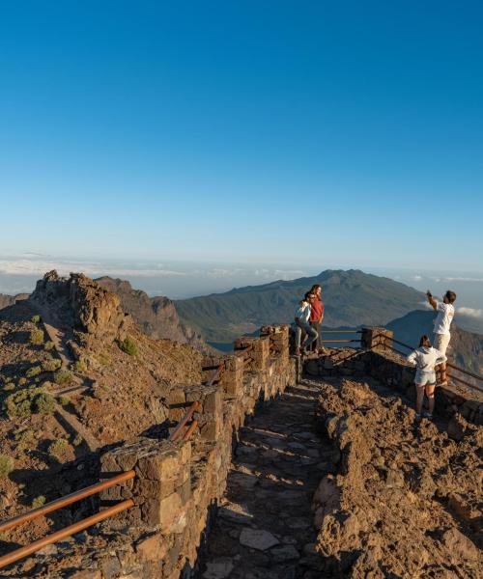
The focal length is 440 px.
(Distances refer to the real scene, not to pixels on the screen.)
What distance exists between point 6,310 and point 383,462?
116 ft

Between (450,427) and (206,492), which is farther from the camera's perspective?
(450,427)

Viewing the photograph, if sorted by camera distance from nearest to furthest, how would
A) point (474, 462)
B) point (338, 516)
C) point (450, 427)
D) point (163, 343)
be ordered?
point (338, 516) < point (474, 462) < point (450, 427) < point (163, 343)

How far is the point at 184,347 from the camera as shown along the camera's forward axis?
4425 centimetres

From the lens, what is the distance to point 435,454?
849 cm

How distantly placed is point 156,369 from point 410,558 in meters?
29.1

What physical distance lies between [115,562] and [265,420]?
767 centimetres

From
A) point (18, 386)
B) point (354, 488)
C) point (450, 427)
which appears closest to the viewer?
point (354, 488)

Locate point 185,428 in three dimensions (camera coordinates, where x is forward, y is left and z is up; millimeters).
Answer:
(6910, 871, -2189)

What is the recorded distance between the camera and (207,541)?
20.1ft

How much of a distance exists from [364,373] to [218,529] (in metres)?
11.7

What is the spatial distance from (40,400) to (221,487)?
51.1 feet

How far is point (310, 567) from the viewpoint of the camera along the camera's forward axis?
18.2 feet

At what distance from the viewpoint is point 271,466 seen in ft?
28.2

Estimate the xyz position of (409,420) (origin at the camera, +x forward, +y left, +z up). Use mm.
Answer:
(10062, -3828, -2989)

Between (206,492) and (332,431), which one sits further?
(332,431)

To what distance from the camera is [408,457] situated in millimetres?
8055

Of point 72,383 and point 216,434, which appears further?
point 72,383

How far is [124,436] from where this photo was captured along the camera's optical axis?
67.8 ft

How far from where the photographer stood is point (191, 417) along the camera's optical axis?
727 centimetres

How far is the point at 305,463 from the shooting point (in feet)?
28.8

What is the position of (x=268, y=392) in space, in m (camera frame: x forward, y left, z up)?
(12.55, -0.76, -2.93)

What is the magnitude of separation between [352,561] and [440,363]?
7.91 meters
